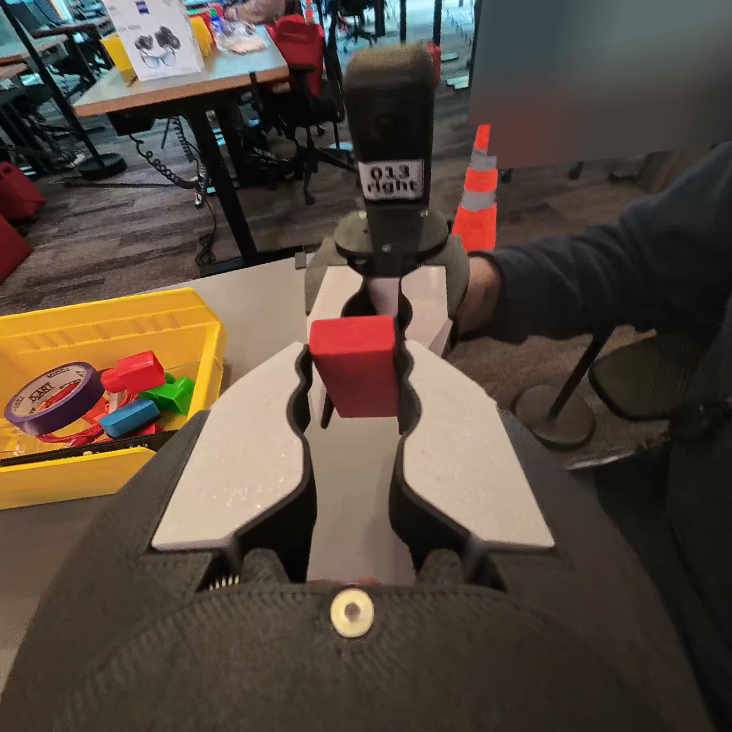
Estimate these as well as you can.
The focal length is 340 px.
- distance from the red block at (x=353, y=372) to the orange cone at (x=477, y=194)? Tell me briefly.
- About 124.0 centimeters apart.
- please estimate depth for the red block at (x=353, y=372)
Tell me briefly.
- 13.0 centimeters, roughly.
- What distance separates the point at (x=711, y=158) from the camera? Tell me briefly.
- 28.1 centimeters.
- What is the distance between the yellow bin at (x=77, y=327) and the point at (x=112, y=386), measured point to point? Tell me briefly.
- The distance is about 11.0 centimeters.
- how far is it the point at (x=711, y=158) to the point at (x=590, y=318)
Tell me briefly.
- About 14.5 centimeters apart.
